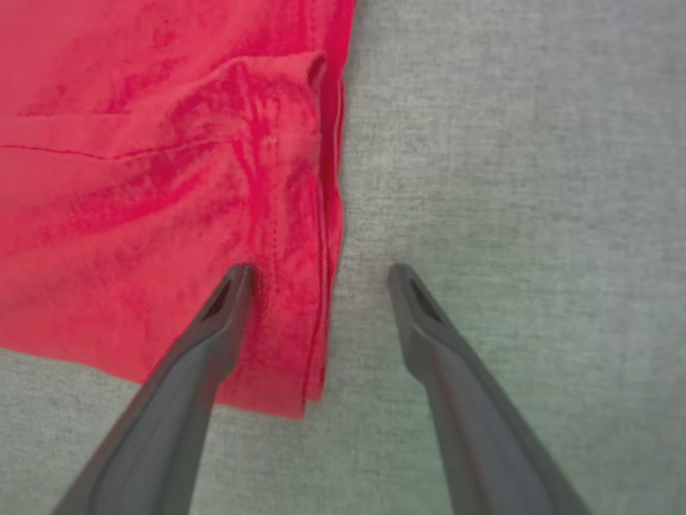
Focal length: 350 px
* **the surface at (391, 61) camera distance (centimeters):** 10
* **the surface at (409, 390) camera distance (centimeters):** 10
* **the surface at (142, 315) camera distance (centimeters):** 11
* **the surface at (405, 408) camera distance (centimeters):** 10
